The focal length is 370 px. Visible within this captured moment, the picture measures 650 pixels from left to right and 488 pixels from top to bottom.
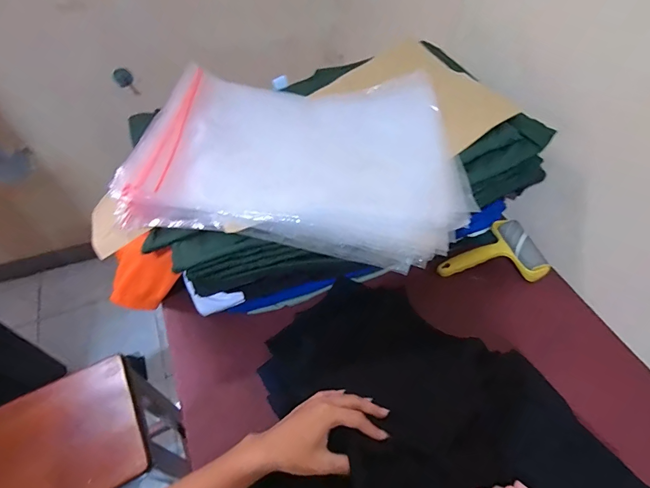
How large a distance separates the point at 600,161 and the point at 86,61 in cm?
137.6

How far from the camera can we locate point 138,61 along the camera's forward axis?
124.3 cm

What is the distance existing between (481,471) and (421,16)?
78.7 centimetres

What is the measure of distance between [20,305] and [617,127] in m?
1.85

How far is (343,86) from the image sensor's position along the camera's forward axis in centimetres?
63.7

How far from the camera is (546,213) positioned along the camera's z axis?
61.9 cm

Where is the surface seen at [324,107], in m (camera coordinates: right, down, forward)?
(0.000, -0.223, 0.600)

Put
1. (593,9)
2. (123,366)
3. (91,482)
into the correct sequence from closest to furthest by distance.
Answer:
(593,9), (91,482), (123,366)

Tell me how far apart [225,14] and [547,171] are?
3.863ft

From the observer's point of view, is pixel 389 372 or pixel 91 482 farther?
pixel 91 482

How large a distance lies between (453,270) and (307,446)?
1.251 ft

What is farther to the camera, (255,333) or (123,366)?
(123,366)

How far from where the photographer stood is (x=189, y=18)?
4.075 feet

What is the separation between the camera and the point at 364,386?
1.687ft

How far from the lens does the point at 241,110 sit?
0.56 meters

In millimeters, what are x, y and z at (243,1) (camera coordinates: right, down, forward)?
(-271, -807, 1225)

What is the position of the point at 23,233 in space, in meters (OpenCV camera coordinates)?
(-1.107, -0.037, 1.359)

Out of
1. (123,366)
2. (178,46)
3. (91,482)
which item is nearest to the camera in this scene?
(91,482)

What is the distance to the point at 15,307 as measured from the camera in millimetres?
1391

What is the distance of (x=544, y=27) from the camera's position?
0.56 meters

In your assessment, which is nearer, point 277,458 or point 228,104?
point 277,458

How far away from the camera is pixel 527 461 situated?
39.4 cm

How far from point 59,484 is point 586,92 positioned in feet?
3.42
